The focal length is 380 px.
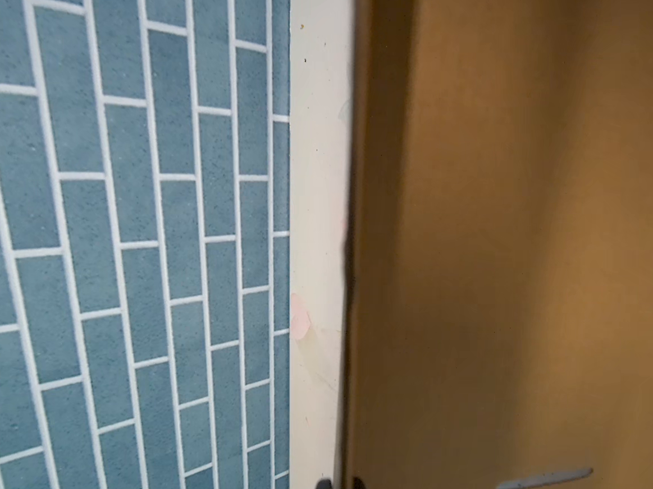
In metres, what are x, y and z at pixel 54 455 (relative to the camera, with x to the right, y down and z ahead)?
(-0.267, 0.196, 0.370)

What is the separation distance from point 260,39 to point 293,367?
354 millimetres

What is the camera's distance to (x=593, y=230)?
0.421ft

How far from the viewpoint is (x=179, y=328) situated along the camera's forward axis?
41.0 cm

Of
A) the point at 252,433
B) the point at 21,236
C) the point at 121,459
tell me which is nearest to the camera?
the point at 21,236

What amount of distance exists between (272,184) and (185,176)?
95mm

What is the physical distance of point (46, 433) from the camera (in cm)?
36.4

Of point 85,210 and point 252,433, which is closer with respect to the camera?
point 85,210

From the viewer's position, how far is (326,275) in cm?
38.7

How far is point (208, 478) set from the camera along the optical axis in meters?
0.451

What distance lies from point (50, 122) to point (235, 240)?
0.614ft

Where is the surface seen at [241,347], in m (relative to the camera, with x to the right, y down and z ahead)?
(-0.101, 0.118, 0.450)

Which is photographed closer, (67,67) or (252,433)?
(67,67)

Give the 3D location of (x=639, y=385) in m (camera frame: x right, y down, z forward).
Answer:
(0.133, 0.056, 0.151)

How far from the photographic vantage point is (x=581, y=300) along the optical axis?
135 mm

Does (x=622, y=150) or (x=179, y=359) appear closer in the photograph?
(x=622, y=150)

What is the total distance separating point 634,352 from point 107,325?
1.350 ft

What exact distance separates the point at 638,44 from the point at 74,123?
0.391 metres

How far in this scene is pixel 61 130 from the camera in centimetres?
34.1

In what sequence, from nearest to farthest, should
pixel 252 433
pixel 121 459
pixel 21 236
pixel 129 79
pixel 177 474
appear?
pixel 21 236
pixel 129 79
pixel 121 459
pixel 177 474
pixel 252 433

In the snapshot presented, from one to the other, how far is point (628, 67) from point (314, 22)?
30.2 cm

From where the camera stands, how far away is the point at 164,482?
42.5cm

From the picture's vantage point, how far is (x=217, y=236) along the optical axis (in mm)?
418
